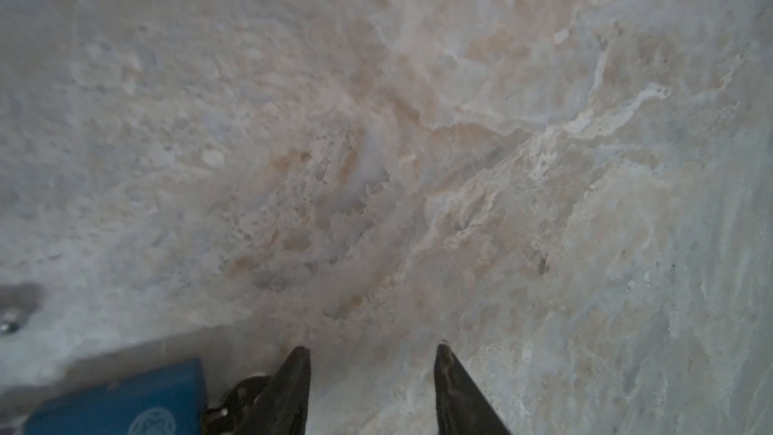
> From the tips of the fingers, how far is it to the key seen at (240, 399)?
about 3.8 centimetres
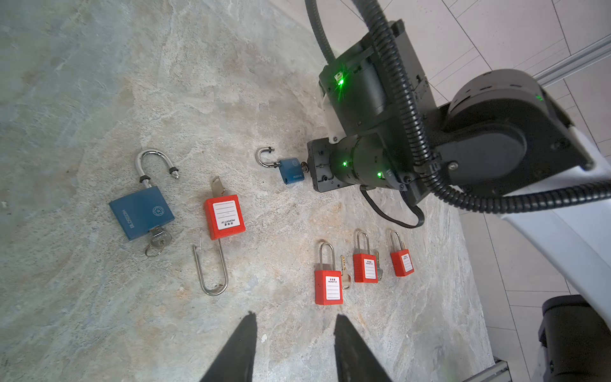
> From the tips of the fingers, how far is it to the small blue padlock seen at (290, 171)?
about 26.6 centimetres
